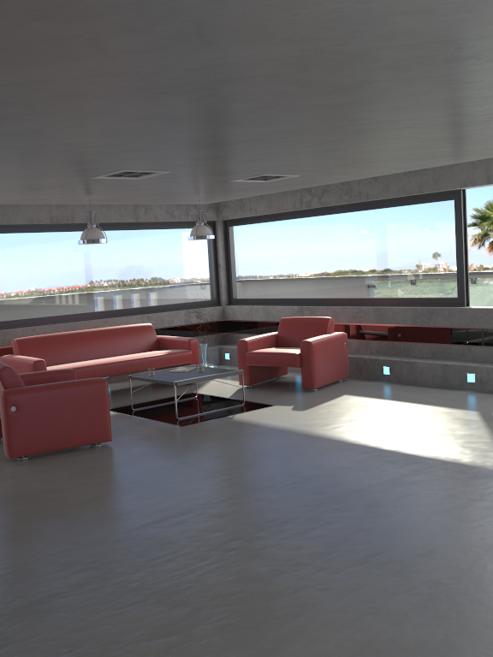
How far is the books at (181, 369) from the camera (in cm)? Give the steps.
Endpoints: (169, 371), (196, 368)
Real size ≈ 34.1 cm
Apparent size = √((196 - 169)² + (371 - 368)²) = 27 px
Focal length ≈ 760 px
Distance from the camera = focal length · real size / apparent size = 760 · 34.1 / 27 = 959.9 cm
